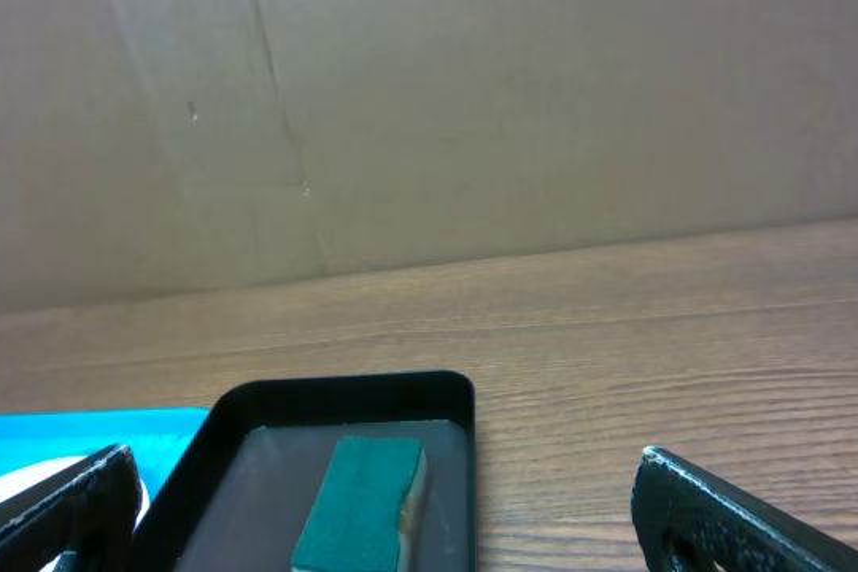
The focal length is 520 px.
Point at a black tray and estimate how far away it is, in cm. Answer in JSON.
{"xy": [223, 523], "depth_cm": 32.2}
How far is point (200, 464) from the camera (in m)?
0.341
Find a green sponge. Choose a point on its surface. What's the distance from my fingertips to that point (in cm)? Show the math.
Where the fingertips would meet: pixel (382, 473), depth: about 9.5 cm
Green sponge: pixel (361, 523), depth: about 27.2 cm
Ahead = object depth - fingertip depth = 27.2 - 9.5 = 17.7 cm
Right of the fingertips: about -1.1 cm
Down from the fingertips: about 9.2 cm
Straight-line distance = sqrt(ahead^2 + right^2 + down^2) = sqrt(17.7^2 + (-1.1)^2 + 9.2^2) = 20.0 cm
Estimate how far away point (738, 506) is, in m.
0.069
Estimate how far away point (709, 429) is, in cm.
32.4
